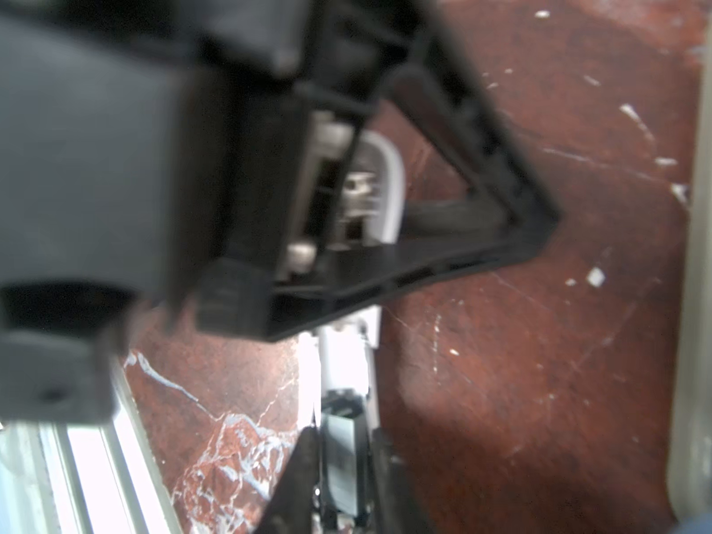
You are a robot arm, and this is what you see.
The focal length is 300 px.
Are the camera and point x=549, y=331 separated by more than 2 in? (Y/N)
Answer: Y
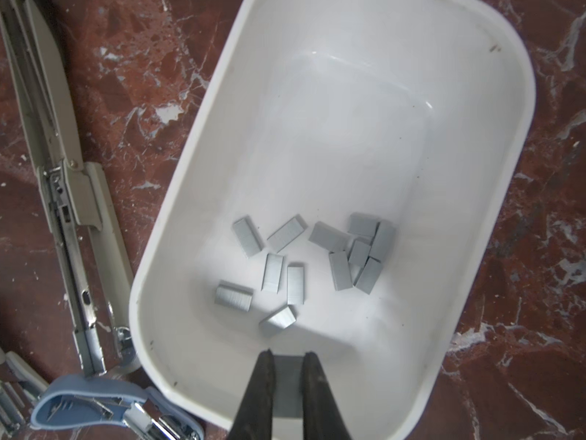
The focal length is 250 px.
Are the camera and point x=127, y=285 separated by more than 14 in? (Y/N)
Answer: N
